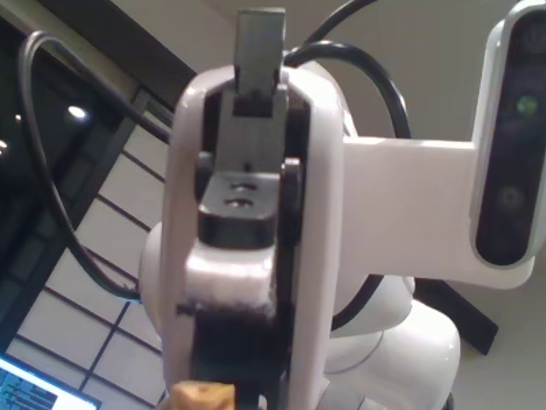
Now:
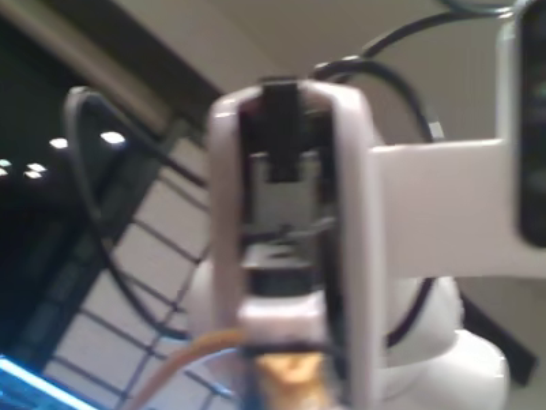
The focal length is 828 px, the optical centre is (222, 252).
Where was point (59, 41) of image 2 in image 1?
[20, 15]
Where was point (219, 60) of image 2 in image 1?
[184, 36]
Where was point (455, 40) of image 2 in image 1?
[419, 16]
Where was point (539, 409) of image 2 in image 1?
[501, 383]
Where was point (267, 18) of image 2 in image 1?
out of view
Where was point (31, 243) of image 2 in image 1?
out of view
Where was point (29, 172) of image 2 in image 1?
out of view
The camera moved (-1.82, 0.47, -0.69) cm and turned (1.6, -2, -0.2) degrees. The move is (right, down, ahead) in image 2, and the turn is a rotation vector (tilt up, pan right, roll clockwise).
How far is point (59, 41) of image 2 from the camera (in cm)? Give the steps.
Match in image 1: (20, 15)
Lens distortion: small
Without the rotation = (20, 15) rotated by (-1.6, 2, 0.2) degrees = (53, 41)
Shift in x = 53 − 59 = -6 px, too small to triangulate
Estimated depth ≈ 307.4 cm
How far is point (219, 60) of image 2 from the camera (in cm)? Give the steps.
Match in image 1: (184, 36)
Lens distortion: small
Without the rotation = (184, 36) rotated by (-1.6, 2, 0.2) degrees = (214, 61)
Shift in x = 214 − 219 = -5 px, too small to triangulate
Estimated depth ≈ 312.1 cm
